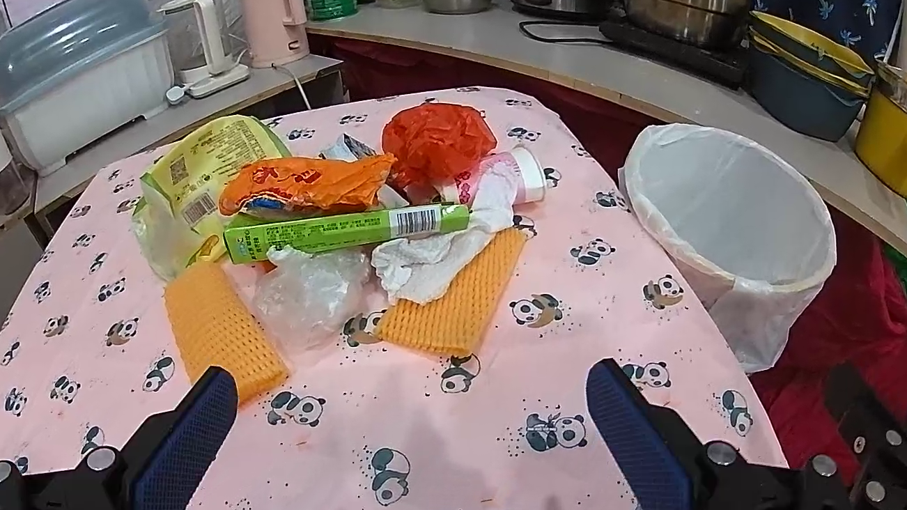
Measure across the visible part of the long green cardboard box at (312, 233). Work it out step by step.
Actual size ~ 16.6 cm
Edges: (227, 246), (469, 211)
Apparent size = sqrt((469 - 227)**2 + (246 - 211)**2) = 245 px
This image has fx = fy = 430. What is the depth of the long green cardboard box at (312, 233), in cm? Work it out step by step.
Distance = focal length * actual size / apparent size = 430 * 16.6 / 245 = 29.1 cm
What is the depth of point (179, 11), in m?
0.717
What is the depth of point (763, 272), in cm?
40.1
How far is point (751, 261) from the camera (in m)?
0.426
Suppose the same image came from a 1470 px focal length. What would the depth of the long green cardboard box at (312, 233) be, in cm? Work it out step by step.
Distance = focal length * actual size / apparent size = 1470 * 16.6 / 245 = 99.6 cm
